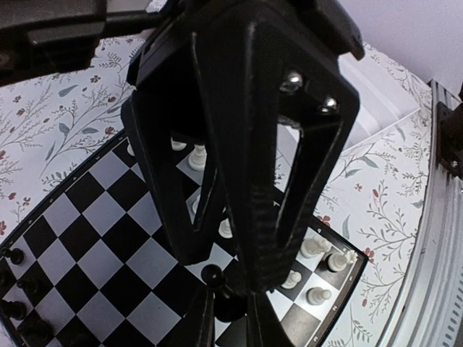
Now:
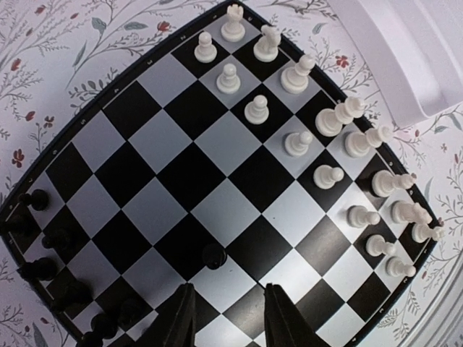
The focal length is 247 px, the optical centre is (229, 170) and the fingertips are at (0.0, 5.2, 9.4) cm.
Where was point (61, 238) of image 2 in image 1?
[31, 284]
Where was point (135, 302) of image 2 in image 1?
[86, 336]
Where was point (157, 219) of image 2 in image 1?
[102, 269]
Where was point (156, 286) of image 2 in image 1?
[102, 323]
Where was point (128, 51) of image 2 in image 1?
[84, 150]
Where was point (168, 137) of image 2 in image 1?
[110, 210]
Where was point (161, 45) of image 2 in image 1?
[106, 145]
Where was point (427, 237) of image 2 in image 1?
[345, 264]
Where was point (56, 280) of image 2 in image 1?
[25, 320]
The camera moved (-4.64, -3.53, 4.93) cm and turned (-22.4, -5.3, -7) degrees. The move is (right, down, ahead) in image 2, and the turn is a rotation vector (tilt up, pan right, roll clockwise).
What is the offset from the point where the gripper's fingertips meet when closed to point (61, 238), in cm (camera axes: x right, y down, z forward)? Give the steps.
Match in image 1: (31, 284)
Lens distortion: too large to triangulate
Depth: about 13.5 cm
Right of the camera: about -11.2 cm
Down from the camera: about 4.6 cm
From the fingertips = (right, down, depth) - fingertips = (-11.2, 4.6, 13.5) - (0.0, 5.2, 9.4) = (-11.2, -0.6, 4.1) cm
Is that point where the fingertips would close? no
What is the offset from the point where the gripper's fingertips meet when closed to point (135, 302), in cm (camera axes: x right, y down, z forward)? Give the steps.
Match in image 1: (86, 336)
Lens distortion: too large to triangulate
Depth: about 13.9 cm
Right of the camera: about -6.2 cm
Down from the camera: about 8.7 cm
From the fingertips = (right, down, depth) - fingertips = (-6.2, 8.7, 13.9) - (0.0, 5.2, 9.4) = (-6.2, 3.5, 4.5) cm
Is that point where the fingertips would close? no
